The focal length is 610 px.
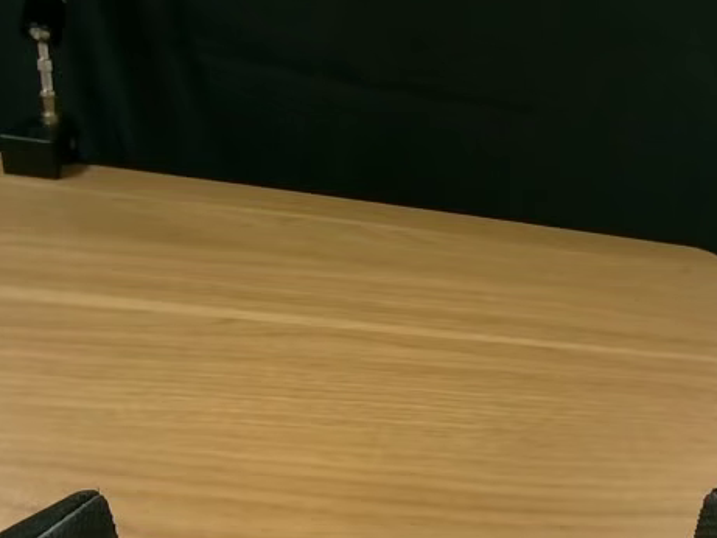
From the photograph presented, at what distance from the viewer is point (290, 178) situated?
0.73 meters

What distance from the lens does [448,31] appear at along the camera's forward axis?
65.9 cm

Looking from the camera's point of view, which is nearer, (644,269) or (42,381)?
(42,381)

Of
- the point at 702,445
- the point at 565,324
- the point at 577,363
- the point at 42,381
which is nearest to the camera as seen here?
the point at 42,381

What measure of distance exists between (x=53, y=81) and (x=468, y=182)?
44.8cm

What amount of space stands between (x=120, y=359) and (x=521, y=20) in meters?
0.54

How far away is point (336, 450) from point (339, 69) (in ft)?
1.57

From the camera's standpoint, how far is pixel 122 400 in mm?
327

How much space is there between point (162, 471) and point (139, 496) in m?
0.02

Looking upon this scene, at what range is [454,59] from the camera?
67.2 centimetres

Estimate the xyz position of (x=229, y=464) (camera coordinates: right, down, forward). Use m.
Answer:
(-0.063, 0.097, 0.298)

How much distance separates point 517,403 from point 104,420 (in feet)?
0.78

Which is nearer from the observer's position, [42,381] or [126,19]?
[42,381]

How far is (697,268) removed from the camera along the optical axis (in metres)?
0.62

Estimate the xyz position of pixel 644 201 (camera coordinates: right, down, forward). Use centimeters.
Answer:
(36.6, -8.7, 75.3)

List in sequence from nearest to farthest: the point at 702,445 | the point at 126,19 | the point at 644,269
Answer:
the point at 702,445 → the point at 644,269 → the point at 126,19

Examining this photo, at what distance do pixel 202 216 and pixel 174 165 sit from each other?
0.22 m

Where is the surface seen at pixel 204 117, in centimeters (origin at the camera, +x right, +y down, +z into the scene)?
(-17.2, -17.0, 70.2)

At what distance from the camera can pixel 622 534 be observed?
28.9 cm

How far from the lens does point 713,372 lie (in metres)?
0.44

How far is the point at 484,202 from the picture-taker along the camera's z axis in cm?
75.3

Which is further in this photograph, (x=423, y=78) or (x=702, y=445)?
(x=423, y=78)

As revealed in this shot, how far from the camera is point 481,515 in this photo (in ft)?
0.95
